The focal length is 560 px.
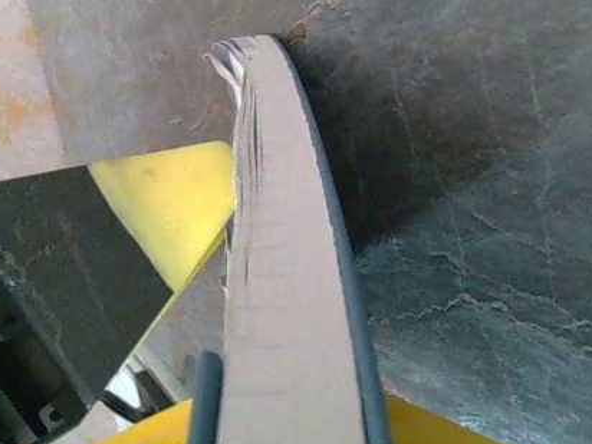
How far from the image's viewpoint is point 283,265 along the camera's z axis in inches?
2.86

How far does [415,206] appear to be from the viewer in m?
0.13

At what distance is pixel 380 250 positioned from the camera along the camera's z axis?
0.479 ft

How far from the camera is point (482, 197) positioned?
0.368 feet

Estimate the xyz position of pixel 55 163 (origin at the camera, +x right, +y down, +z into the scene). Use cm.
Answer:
(-25.2, -6.2, 58.9)

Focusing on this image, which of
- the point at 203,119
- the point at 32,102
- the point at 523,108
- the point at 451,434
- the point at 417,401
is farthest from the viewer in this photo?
the point at 32,102

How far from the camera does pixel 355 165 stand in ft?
0.47

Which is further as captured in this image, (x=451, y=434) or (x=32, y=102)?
(x=32, y=102)

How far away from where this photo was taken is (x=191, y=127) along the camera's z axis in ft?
0.76

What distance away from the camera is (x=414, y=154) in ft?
0.41

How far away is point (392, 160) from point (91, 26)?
0.808ft

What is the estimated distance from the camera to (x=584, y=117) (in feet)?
0.29

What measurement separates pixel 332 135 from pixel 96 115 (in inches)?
10.07

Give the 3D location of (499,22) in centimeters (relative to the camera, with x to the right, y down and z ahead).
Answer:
(3.6, -3.5, 9.7)

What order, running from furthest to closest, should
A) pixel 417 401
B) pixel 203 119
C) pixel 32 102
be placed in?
pixel 32 102 → pixel 203 119 → pixel 417 401

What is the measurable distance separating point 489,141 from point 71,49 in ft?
1.11

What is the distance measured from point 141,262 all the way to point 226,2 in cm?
8.8

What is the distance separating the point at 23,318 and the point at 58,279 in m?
0.01

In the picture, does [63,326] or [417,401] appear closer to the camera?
[63,326]

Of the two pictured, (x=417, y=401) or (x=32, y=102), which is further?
(x=32, y=102)

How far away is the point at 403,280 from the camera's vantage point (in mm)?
141

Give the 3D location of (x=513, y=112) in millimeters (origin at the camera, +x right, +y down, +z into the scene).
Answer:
(39, -20, 100)

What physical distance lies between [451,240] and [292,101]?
47 mm
